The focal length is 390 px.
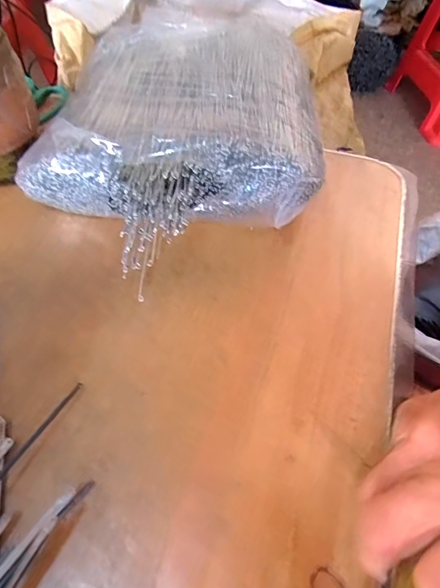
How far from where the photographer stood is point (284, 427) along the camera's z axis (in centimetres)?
24.5

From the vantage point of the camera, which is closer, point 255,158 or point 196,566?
point 196,566

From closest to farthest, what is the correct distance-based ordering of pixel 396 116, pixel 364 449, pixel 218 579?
pixel 218 579
pixel 364 449
pixel 396 116

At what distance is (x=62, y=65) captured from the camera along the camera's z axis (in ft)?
1.319

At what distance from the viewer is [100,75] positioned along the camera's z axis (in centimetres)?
33.3

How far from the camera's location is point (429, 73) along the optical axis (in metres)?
1.350

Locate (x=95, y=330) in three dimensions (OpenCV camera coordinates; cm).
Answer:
(-8.7, 2.5, 27.3)

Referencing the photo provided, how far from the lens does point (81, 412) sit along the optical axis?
24.8 cm

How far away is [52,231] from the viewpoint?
321 mm

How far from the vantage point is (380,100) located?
1.464 meters

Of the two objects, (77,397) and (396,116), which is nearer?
(77,397)

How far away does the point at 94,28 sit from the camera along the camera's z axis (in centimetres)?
42.9

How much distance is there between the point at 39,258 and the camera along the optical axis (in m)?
0.307

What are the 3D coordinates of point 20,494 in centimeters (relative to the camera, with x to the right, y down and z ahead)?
(-11.3, 11.3, 22.3)

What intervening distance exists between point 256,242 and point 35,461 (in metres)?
0.213

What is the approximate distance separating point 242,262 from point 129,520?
0.603 feet

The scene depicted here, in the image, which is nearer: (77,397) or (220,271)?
(77,397)

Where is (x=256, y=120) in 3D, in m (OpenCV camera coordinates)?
(0.026, -0.125, 0.278)

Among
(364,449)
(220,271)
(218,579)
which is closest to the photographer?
(218,579)

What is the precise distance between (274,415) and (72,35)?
425 millimetres

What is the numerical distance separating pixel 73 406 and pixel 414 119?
5.317 ft

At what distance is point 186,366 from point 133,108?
0.204 meters

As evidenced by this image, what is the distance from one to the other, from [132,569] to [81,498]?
1.79 inches
